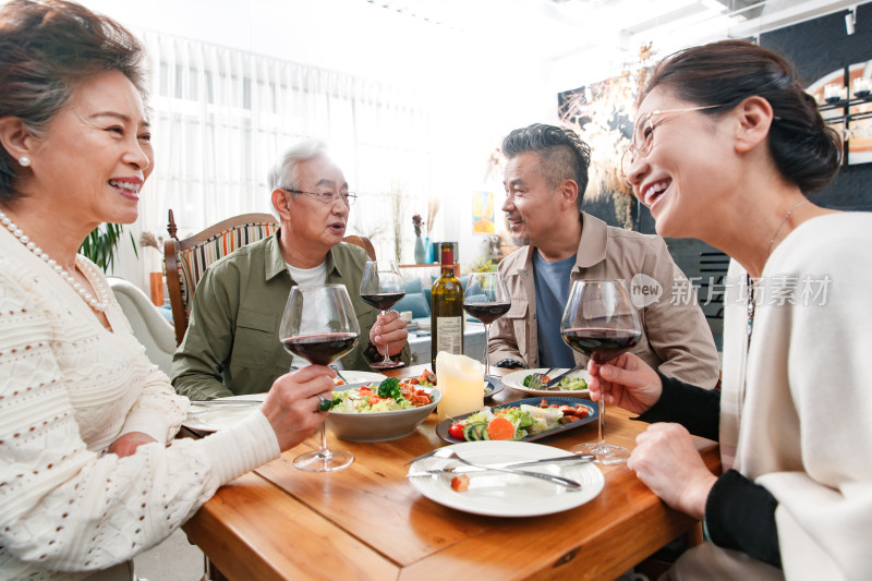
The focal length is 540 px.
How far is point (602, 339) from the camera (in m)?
0.986
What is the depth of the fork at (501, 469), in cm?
75.0
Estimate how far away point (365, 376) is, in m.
1.423
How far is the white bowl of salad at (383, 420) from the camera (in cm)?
103.5
